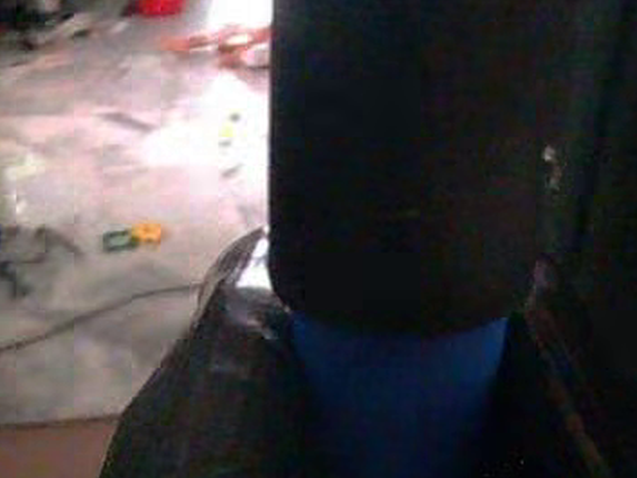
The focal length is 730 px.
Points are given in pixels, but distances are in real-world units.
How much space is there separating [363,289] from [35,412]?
1.069m

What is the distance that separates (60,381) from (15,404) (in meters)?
0.072

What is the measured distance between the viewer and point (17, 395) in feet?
3.453

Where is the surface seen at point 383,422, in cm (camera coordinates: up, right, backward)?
(-1.7, 0.6, -6.8)

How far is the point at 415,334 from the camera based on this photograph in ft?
0.207

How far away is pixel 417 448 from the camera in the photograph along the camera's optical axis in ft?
0.227

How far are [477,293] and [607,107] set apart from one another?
0.962 metres

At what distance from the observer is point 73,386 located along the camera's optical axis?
3.518 ft

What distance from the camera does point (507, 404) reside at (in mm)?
69

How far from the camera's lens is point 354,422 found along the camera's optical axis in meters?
0.068

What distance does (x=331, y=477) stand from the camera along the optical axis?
2.83 inches

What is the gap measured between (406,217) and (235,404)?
0.021 m

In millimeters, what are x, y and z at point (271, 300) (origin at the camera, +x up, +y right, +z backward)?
(-6, -4, -70)

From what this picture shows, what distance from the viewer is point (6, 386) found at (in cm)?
106.7

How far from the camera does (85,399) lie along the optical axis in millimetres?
1051

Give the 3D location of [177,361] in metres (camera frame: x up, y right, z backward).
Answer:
(-0.011, -0.013, -0.067)
